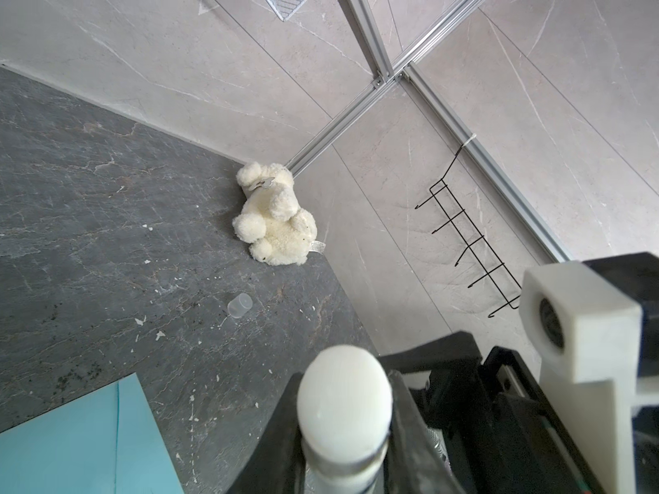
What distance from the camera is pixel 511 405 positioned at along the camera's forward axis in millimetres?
131

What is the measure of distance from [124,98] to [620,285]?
63.0cm

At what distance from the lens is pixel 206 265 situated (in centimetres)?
42.8

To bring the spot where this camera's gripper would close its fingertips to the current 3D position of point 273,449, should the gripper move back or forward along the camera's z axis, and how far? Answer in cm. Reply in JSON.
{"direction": "back", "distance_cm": 2.8}

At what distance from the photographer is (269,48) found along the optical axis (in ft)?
1.737

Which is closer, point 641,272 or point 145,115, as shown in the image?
point 641,272

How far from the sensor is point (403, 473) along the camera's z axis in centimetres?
6.2

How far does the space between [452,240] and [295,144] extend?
508 millimetres

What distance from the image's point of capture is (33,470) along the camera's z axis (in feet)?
0.681

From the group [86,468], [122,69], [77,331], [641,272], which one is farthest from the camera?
[122,69]

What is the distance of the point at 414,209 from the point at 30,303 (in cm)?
70.3

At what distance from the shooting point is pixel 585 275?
92 millimetres

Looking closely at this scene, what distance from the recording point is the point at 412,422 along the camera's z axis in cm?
7.2

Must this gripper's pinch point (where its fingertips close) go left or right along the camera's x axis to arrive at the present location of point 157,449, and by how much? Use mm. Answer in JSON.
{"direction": "left", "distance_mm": 157}

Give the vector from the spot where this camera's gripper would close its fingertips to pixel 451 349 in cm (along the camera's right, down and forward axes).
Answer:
(6.7, 1.0, 6.5)

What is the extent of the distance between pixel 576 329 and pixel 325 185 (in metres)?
0.809

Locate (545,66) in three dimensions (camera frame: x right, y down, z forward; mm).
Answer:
(511, -400, 602)

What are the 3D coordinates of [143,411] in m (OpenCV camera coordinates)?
(-0.168, 0.140, 0.270)

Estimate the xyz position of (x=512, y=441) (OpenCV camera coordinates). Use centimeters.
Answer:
(8.5, 8.3, 12.5)

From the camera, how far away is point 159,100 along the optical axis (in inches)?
19.80

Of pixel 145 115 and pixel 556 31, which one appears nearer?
pixel 145 115

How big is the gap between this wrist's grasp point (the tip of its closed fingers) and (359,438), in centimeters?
3.8

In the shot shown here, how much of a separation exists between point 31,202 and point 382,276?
67.2 centimetres

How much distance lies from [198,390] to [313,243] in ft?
0.987

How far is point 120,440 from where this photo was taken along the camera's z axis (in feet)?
0.811

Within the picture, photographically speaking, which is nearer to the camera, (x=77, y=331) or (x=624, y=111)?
(x=77, y=331)

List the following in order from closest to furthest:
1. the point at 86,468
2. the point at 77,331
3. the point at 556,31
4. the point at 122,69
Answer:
1. the point at 86,468
2. the point at 77,331
3. the point at 122,69
4. the point at 556,31
